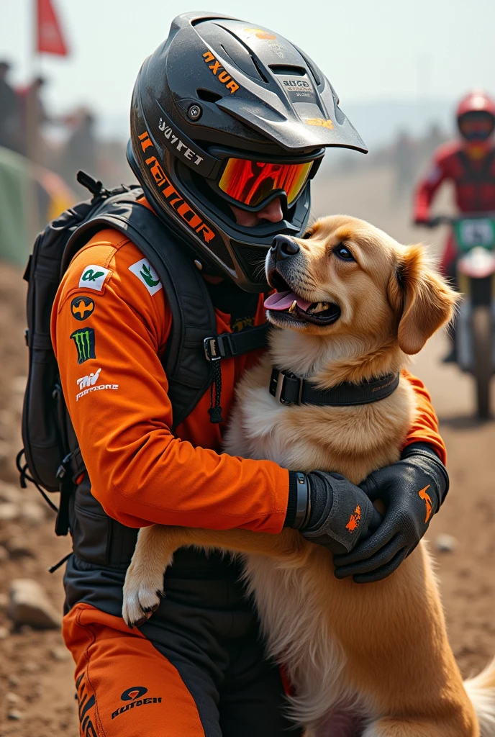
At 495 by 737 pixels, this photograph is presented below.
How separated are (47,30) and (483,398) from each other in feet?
25.9

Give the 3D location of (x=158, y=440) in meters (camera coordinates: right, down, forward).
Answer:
(-0.25, 0.20, 2.26)

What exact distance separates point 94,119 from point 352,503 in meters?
17.4

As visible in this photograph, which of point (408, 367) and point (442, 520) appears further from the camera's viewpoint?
point (442, 520)

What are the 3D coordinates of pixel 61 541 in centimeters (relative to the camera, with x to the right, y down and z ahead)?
(-119, 111, 513)

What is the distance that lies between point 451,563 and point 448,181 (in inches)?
205

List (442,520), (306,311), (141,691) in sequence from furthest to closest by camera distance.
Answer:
(442,520) > (306,311) > (141,691)

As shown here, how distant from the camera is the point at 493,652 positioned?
13.8 ft

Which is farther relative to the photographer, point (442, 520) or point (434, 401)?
point (434, 401)

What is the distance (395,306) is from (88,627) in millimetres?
1453

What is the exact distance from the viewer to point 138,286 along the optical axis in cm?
236

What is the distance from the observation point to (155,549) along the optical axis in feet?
8.07

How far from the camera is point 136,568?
2.45m

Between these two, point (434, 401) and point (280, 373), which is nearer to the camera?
point (280, 373)

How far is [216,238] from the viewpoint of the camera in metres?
2.51

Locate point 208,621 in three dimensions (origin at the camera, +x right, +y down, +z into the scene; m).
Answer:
(-0.13, 0.81, 2.56)

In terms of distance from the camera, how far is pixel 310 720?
8.87 ft

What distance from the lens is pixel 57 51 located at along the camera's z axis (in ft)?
36.9

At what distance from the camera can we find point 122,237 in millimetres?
2445

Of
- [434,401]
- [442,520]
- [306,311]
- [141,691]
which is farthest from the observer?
[434,401]

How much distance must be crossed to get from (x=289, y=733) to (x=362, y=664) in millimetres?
357

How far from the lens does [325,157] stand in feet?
9.23

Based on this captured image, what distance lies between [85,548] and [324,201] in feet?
135
